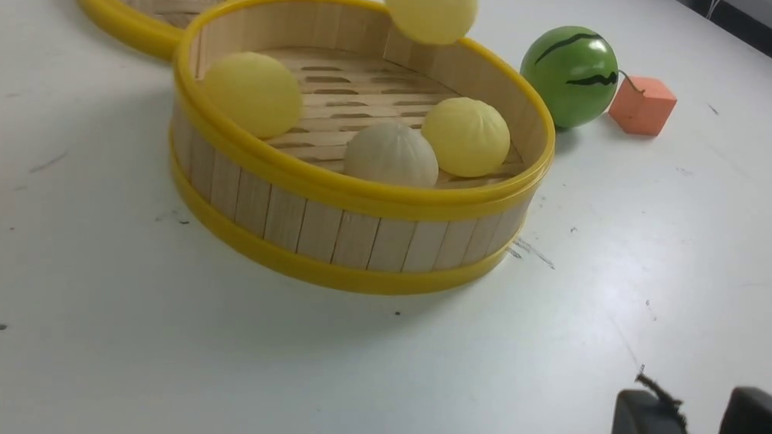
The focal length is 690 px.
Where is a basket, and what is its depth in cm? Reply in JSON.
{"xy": [360, 236], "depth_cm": 33.5}
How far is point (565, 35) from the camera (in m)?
0.514
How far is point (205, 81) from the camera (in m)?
0.366
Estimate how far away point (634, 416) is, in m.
0.104
